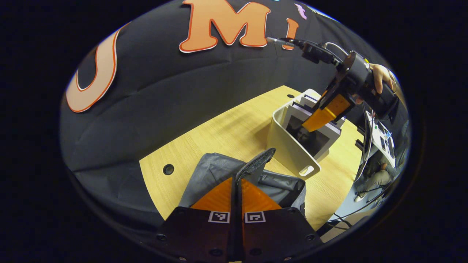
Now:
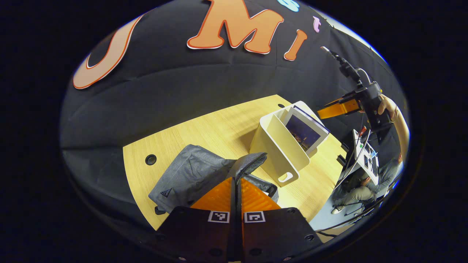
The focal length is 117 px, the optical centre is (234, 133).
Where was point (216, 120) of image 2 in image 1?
[228, 121]
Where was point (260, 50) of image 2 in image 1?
[257, 43]
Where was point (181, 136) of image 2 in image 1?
[195, 142]
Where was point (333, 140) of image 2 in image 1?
[349, 124]
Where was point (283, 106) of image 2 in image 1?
[293, 96]
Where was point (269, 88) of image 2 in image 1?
[275, 81]
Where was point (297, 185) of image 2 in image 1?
[320, 177]
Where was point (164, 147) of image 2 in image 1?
[180, 155]
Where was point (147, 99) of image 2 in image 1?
[153, 111]
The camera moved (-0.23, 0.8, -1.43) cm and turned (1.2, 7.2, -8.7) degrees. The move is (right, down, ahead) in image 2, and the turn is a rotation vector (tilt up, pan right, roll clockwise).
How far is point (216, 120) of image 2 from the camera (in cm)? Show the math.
Same point in image 1: (228, 121)
Lens distortion: small
With the camera's turn undone = (228, 121) rotated by (-1.2, -7.2, 8.7) degrees = (215, 121)
Disparity in x = 215 − 216 = -1 px, too small to triangulate
Depth ≈ 62.7 cm
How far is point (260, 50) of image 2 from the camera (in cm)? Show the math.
Same point in image 1: (257, 43)
Lens distortion: too large to triangulate
Depth ≈ 39.4 cm
